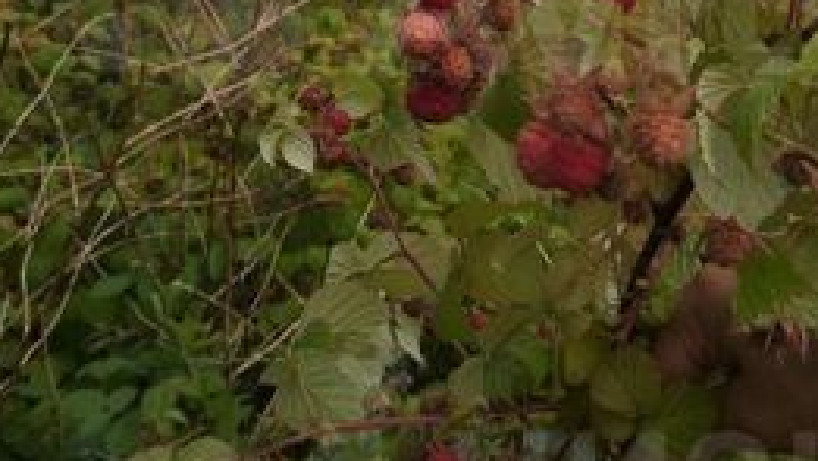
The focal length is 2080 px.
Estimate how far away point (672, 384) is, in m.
0.553
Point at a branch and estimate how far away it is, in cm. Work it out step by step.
Pixel: (650, 252)
Edges: (622, 337), (687, 170)
Apparent size = sqrt((687 - 622)^2 + (337 - 170)^2) = 179 px
Real size ≈ 4.6 cm
Distance = focal length * real size / apparent size = 2080 * 4.6 / 179 = 53.5 cm
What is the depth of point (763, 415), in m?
0.534
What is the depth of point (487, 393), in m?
0.579
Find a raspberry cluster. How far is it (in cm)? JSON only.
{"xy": [452, 36], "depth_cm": 55.4}
